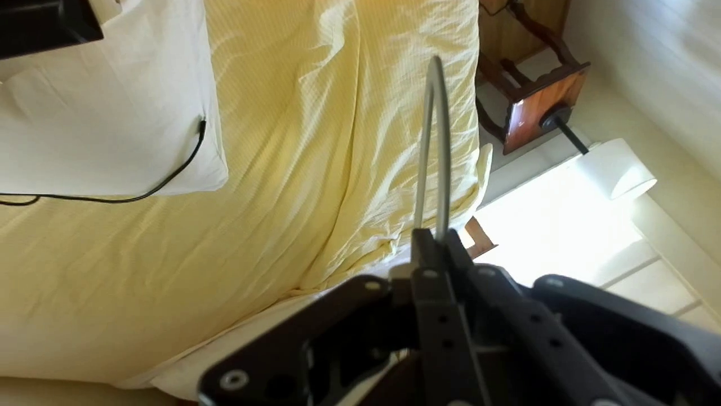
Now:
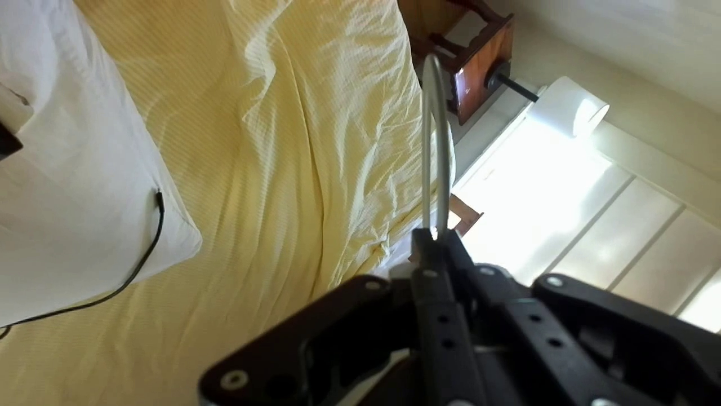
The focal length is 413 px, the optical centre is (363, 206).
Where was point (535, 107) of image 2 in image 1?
[582, 159]
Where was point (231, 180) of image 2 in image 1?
[270, 133]
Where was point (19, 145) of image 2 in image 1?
[100, 36]
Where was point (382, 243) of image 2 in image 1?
[391, 241]
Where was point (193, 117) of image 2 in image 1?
[255, 63]
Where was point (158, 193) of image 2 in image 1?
[202, 121]
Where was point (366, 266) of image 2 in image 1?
[370, 257]
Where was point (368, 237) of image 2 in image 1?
[380, 230]
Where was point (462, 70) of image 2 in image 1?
[522, 101]
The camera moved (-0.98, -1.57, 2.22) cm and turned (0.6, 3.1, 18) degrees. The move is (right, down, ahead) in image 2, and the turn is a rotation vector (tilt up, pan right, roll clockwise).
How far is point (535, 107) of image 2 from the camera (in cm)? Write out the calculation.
Match in image 1: (582, 159)
Lens distortion: small
Without the rotation = (582, 159) rotated by (-0.6, -3.1, -18) degrees = (530, 104)
Shift in x = 530 - 535 = -5 px, too small to triangulate
Estimated depth ≈ 196.5 cm
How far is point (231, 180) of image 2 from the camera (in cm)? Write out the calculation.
Match in image 1: (270, 133)
Lens distortion: small
Without the rotation = (270, 133) rotated by (-0.6, -3.1, -18) degrees = (229, 173)
Shift in y = 173 - 180 = -7 px, too small to triangulate
Estimated depth ≈ 81.7 cm
